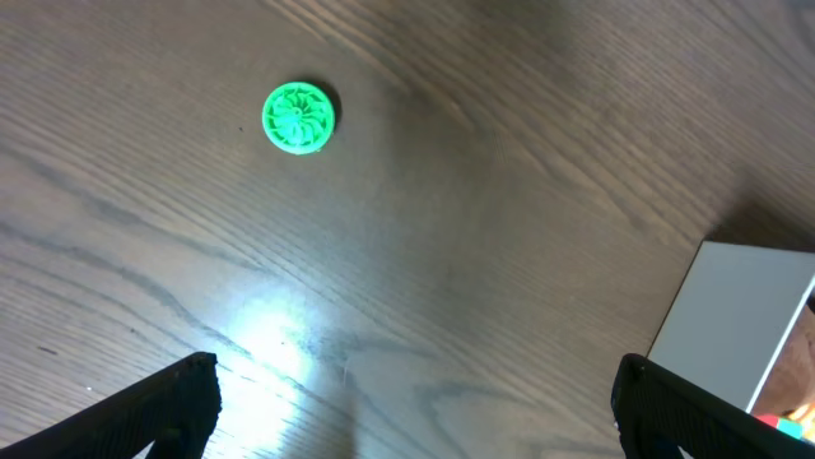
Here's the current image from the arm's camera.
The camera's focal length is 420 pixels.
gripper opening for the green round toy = 5.3 cm.
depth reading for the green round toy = 30.2 cm.
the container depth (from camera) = 30.6 cm.
